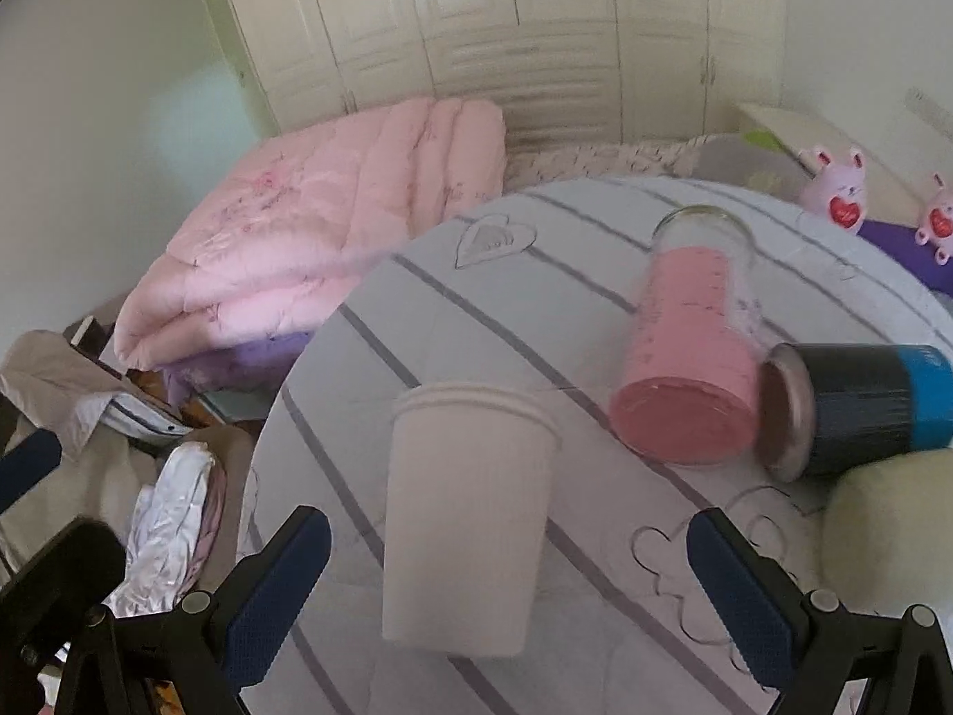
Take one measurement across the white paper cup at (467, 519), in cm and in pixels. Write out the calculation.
Physical span ~ 5.8 cm
Endpoints: (386, 511), (543, 527)
Span in the image = sqrt((543 - 386)**2 + (527 - 511)**2) = 158 px
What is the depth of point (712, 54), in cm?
122.8
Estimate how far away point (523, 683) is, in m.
0.143
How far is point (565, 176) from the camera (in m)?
1.207
